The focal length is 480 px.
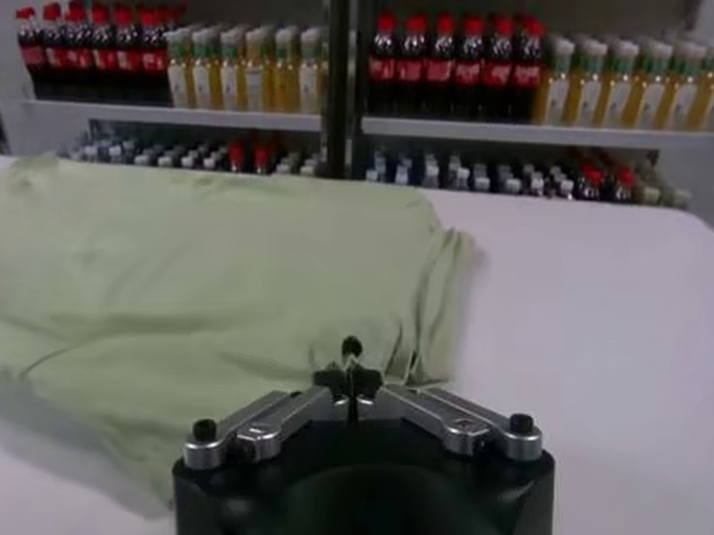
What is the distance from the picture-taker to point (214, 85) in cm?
128.4

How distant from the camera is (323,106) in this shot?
1.186 m

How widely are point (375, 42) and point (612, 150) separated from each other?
809 millimetres

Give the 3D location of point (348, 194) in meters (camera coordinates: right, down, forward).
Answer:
(-0.011, -0.087, 0.575)

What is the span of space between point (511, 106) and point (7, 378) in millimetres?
1233

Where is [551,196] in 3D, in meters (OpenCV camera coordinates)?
(0.520, -0.189, 1.317)

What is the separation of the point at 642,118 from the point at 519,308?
106.8 centimetres

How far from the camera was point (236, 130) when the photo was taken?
1.513 metres

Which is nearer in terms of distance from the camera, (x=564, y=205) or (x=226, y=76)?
(x=564, y=205)

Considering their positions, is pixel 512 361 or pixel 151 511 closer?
pixel 151 511

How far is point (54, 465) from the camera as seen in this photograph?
242 millimetres

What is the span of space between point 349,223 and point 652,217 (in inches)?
13.67

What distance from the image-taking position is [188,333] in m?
0.343

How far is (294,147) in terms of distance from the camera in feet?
4.933

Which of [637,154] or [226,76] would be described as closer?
[226,76]

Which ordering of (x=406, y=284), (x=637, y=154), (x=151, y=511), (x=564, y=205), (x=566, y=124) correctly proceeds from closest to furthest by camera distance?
1. (x=151, y=511)
2. (x=406, y=284)
3. (x=564, y=205)
4. (x=566, y=124)
5. (x=637, y=154)

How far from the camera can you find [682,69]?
3.789ft

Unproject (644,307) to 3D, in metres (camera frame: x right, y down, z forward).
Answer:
(0.232, 0.032, 0.398)

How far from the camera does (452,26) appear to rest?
47.17 inches

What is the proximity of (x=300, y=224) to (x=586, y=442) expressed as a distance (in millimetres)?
327

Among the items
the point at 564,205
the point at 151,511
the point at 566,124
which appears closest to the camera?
the point at 151,511

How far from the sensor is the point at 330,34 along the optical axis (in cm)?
110.5

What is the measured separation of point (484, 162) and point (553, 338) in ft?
3.925
